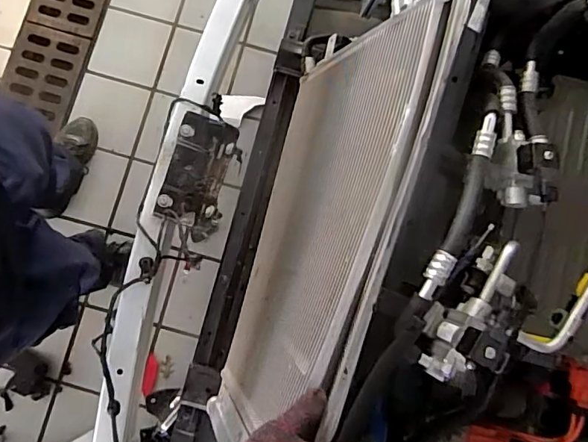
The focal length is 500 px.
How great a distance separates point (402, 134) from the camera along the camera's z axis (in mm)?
620

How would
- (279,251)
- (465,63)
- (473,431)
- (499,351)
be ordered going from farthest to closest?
(279,251) > (473,431) > (465,63) > (499,351)

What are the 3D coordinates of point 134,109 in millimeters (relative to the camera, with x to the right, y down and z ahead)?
(-450, -312, 1329)

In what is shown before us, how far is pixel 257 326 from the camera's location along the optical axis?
81.4 centimetres

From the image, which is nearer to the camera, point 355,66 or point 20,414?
point 355,66

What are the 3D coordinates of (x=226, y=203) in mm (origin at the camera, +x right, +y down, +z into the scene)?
(-193, -50, 1357)

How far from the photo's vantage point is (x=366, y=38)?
76.9 centimetres

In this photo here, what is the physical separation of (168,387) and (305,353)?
789 mm

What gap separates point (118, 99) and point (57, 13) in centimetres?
30.7

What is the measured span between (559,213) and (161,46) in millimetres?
1084

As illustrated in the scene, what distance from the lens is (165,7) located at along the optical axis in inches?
53.38

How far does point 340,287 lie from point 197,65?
1.242ft

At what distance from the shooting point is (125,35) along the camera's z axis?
1.337 metres

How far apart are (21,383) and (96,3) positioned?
103.6 cm

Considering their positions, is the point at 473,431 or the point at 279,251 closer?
the point at 473,431

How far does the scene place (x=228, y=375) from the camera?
2.919 feet

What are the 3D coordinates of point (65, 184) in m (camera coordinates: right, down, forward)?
(-0.535, -0.084, 1.097)

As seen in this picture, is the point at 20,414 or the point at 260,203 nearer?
the point at 260,203

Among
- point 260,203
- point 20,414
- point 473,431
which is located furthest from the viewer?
point 20,414

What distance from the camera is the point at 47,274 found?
56.0 cm

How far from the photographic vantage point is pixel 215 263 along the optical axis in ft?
4.407

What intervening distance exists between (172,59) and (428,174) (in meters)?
0.979

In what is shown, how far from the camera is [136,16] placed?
4.398 ft
